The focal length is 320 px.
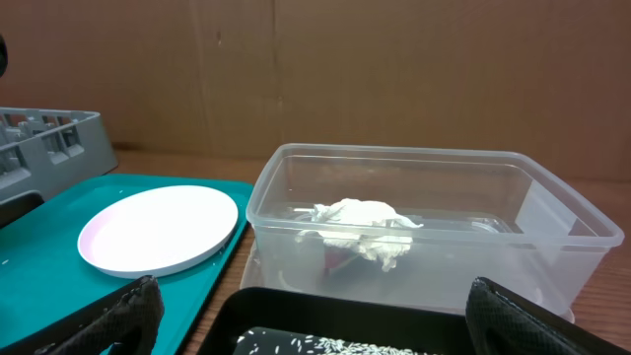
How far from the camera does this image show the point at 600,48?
481 mm

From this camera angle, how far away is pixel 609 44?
47.7 cm

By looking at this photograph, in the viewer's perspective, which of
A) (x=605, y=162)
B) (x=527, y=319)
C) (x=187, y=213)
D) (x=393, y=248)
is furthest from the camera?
(x=605, y=162)

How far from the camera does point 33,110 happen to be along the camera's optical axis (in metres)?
0.606

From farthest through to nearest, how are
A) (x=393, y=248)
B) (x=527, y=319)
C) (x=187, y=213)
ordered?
1. (x=187, y=213)
2. (x=393, y=248)
3. (x=527, y=319)

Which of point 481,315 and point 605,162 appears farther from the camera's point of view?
point 605,162

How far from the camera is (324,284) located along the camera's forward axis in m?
0.295

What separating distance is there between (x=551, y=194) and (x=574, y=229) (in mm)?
47

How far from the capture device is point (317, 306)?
27.1 centimetres

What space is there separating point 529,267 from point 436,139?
0.349 meters

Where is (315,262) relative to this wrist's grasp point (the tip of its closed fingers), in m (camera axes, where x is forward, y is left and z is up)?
(0.190, -0.003, -0.042)

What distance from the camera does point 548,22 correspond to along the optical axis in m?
0.476

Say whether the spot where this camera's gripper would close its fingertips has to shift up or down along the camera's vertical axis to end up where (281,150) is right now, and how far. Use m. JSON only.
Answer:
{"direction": "up", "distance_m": 0.068}

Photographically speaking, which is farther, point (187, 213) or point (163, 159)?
point (163, 159)

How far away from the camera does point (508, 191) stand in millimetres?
401

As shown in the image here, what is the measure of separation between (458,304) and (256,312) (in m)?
0.183

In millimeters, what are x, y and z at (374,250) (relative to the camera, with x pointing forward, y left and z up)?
(273, -52, -64)

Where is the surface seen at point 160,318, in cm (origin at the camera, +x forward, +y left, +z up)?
(9.6, 4.6, -4.3)

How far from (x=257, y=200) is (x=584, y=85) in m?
0.551

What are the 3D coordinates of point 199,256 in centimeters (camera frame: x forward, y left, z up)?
(35.5, 12.6, -9.0)

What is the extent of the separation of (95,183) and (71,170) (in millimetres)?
45

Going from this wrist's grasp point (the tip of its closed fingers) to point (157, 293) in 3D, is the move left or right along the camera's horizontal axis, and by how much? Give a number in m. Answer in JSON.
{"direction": "left", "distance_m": 0.046}

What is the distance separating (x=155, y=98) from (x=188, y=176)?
18.2 centimetres

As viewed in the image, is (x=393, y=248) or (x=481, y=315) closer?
(x=481, y=315)

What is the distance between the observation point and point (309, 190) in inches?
17.33

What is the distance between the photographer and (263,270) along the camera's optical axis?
0.982 ft

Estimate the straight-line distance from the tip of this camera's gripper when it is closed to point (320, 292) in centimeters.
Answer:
21.9
